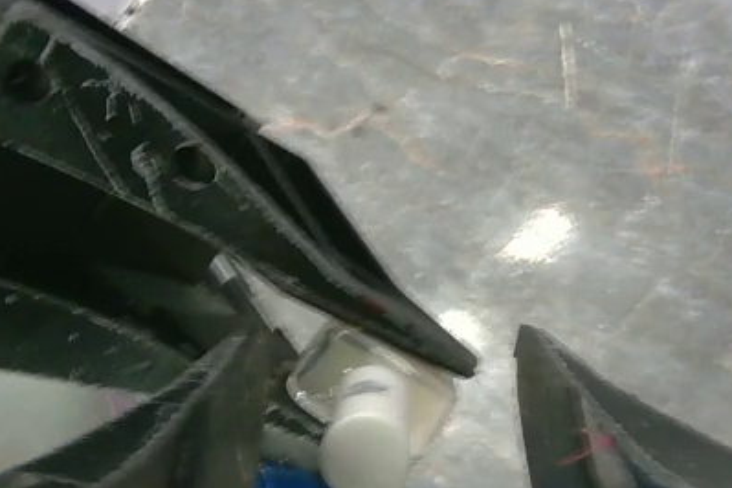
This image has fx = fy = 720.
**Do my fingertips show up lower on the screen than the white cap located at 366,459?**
no

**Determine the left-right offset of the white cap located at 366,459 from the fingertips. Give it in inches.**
left by 0.2 in

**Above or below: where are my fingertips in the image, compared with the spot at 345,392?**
above

